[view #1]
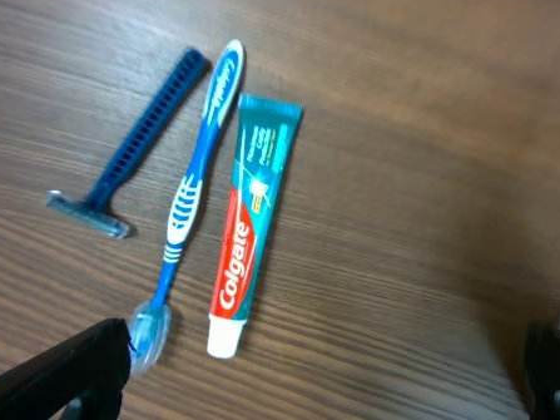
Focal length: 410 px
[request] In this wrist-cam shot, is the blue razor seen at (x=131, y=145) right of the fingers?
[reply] No.
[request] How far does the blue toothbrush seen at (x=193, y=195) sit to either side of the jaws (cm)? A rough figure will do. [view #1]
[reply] Left 7 centimetres.
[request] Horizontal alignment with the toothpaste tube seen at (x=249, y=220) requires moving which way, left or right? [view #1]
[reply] Left.
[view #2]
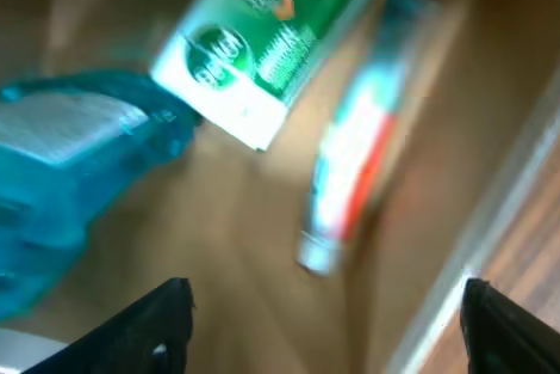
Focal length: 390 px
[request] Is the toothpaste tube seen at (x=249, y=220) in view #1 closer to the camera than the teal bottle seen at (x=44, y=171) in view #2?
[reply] No.
